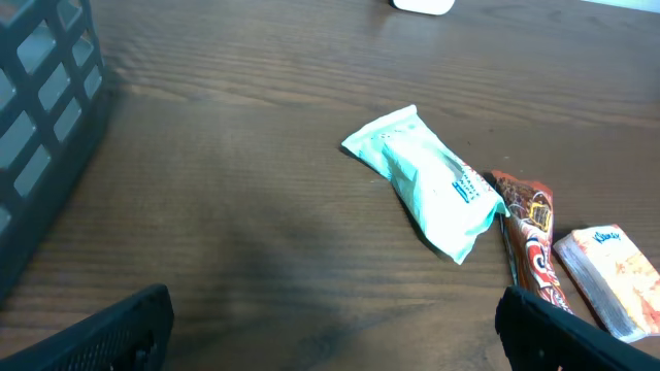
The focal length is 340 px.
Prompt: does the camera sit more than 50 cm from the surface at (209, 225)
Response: no

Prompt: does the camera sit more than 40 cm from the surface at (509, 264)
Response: no

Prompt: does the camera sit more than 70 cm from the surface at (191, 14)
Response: no

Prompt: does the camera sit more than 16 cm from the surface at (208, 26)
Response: yes

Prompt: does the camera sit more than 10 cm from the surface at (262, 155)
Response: yes

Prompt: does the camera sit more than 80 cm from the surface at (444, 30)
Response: no

